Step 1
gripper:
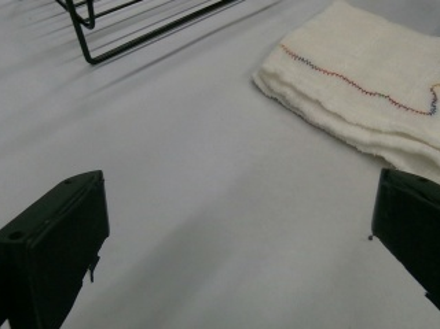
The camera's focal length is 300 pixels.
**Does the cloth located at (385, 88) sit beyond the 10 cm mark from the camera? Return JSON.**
{"estimate": true}

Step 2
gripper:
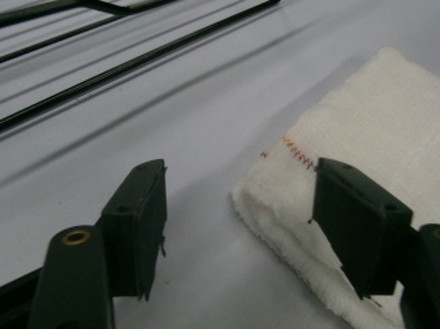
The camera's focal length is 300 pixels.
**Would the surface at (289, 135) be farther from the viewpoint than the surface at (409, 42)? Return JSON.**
{"estimate": false}

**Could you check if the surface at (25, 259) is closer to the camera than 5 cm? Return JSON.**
{"estimate": false}

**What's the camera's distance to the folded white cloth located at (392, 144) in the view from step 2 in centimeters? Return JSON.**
{"estimate_cm": 13.8}

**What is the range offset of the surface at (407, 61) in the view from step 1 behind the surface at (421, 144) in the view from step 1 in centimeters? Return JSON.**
{"estimate_cm": 4.4}

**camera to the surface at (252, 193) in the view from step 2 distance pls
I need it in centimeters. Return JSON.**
{"estimate_cm": 11.6}

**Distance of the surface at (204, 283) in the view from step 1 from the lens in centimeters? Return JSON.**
{"estimate_cm": 13.8}

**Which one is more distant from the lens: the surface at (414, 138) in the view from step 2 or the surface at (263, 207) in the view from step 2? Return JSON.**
{"estimate": "surface at (414, 138) in the view from step 2"}

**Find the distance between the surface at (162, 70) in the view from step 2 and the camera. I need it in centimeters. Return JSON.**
{"estimate_cm": 15.6}

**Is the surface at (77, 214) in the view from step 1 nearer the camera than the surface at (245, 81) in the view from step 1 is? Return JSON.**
{"estimate": true}

